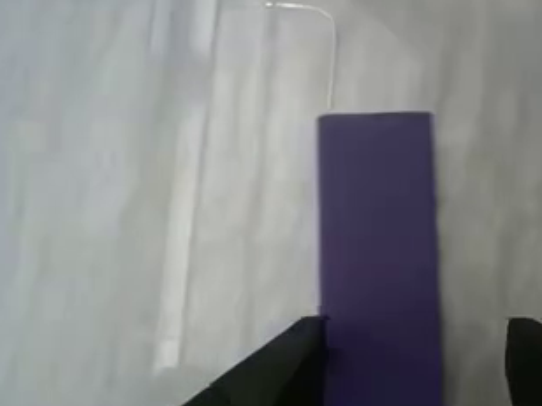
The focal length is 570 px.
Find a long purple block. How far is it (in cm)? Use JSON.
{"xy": [380, 294], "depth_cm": 12.9}
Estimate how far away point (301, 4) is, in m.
0.14
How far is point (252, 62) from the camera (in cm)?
13.9
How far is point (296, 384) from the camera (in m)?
0.08
